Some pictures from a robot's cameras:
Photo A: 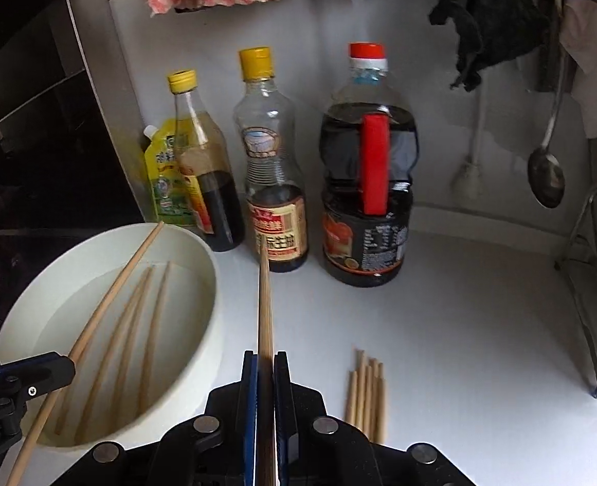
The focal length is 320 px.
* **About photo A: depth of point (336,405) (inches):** 10
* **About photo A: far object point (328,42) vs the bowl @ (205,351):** point (328,42)
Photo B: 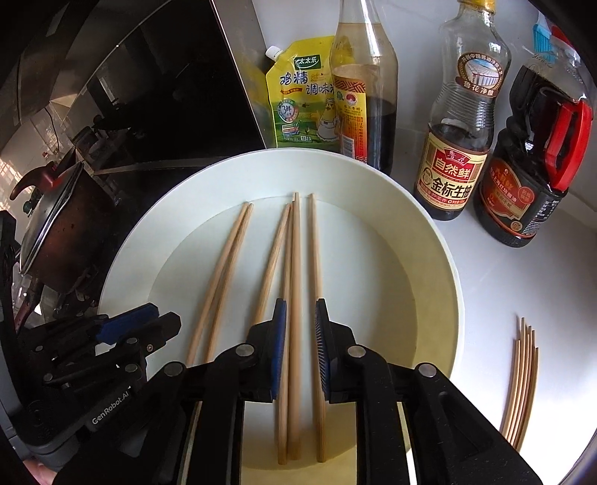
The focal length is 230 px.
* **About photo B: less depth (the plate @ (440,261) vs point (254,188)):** plate @ (440,261)
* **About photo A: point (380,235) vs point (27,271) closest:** point (380,235)
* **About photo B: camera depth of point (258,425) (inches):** 5
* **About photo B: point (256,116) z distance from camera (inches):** 10
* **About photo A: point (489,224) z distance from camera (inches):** 16
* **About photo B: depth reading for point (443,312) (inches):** 5
